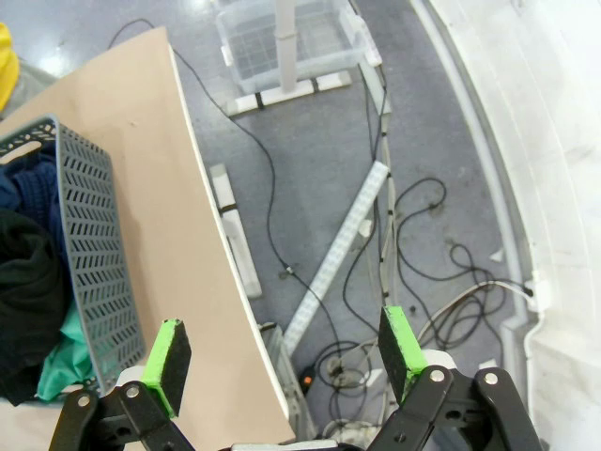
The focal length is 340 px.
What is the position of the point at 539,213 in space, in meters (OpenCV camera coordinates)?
(0.890, -0.075, 1.051)

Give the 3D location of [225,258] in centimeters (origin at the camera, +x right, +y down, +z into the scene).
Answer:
(-8.5, 2.9, 39.1)

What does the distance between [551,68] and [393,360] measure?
1117 mm

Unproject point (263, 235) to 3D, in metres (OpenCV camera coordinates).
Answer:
(-0.135, 0.006, 1.272)

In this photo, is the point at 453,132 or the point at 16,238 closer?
the point at 16,238

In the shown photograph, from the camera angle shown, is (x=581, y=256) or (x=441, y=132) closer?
(x=581, y=256)

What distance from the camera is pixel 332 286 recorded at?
1.266 m

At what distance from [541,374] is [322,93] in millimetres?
1450

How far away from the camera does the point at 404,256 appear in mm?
1264

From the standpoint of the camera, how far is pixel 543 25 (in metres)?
0.696

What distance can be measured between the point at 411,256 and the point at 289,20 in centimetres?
92.8

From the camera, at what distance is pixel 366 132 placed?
1275mm

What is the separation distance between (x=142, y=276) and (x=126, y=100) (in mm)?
236

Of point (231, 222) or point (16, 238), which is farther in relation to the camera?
point (231, 222)

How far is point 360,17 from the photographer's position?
1.174 m

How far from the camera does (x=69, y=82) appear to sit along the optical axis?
0.398 m

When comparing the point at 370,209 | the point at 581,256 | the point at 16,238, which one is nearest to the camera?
the point at 16,238

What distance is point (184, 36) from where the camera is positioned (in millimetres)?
1292

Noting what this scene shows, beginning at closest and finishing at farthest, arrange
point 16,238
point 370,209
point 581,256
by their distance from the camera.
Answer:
point 16,238 < point 581,256 < point 370,209

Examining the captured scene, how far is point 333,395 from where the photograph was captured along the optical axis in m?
1.277

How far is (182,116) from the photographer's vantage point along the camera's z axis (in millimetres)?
395

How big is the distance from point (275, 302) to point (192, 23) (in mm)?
1266

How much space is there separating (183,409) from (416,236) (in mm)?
1084
